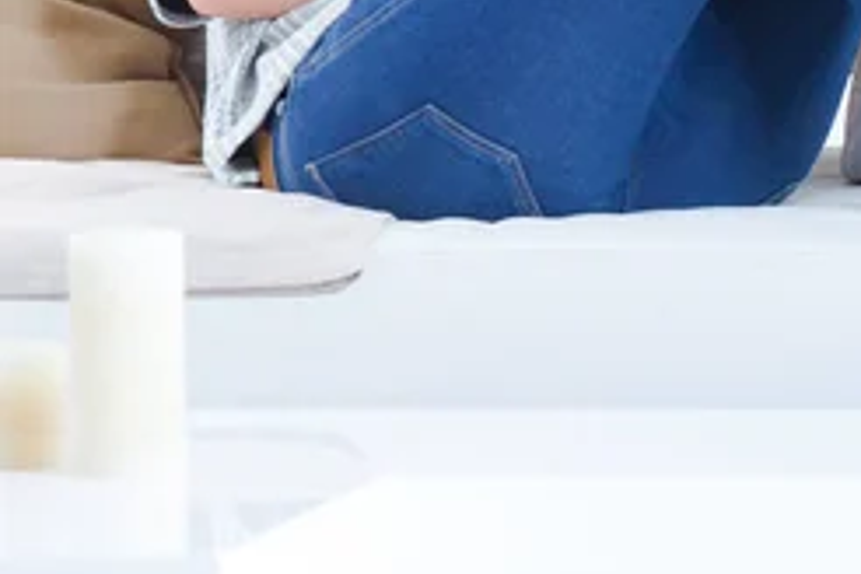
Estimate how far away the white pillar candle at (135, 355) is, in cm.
277.5
